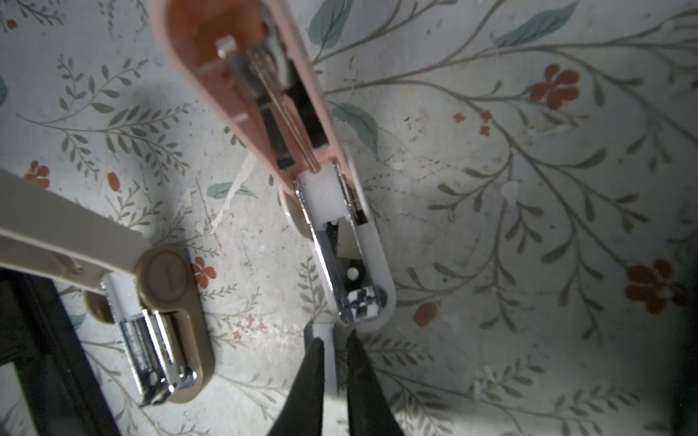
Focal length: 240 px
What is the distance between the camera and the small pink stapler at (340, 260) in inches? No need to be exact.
3 inches

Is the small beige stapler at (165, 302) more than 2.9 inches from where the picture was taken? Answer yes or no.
Yes

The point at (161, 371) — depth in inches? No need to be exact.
4 inches

